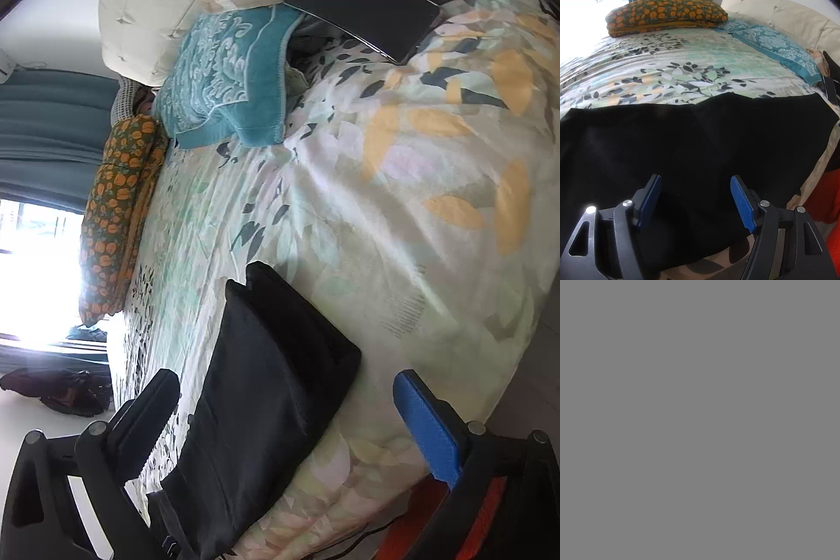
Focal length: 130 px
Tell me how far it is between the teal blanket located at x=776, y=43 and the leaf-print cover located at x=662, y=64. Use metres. 0.718 m
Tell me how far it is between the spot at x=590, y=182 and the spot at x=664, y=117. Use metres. 0.128 m
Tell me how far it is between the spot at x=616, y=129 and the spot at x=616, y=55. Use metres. 0.456 m
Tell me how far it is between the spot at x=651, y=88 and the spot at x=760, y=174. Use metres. 0.247 m
